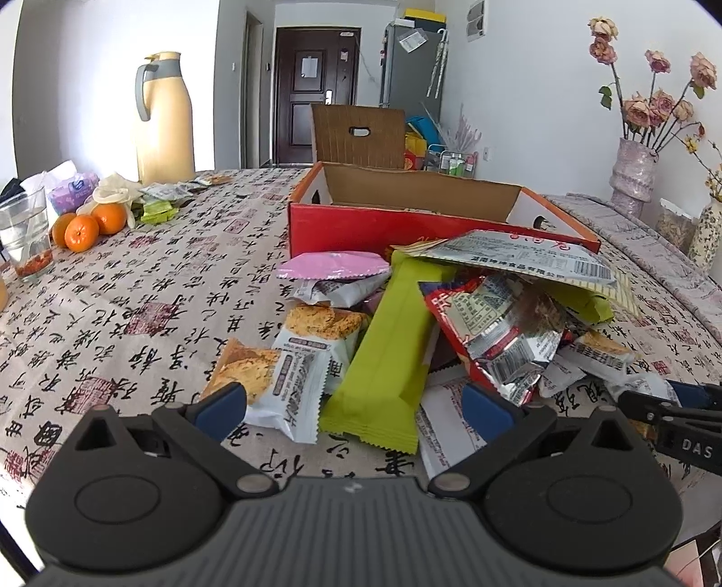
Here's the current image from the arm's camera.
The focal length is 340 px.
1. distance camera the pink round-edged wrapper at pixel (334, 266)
~23.1 cm
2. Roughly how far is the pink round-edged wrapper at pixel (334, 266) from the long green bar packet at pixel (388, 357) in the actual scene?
~8.3 cm
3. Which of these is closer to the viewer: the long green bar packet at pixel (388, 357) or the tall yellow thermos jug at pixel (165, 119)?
the long green bar packet
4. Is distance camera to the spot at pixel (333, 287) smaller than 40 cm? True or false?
true
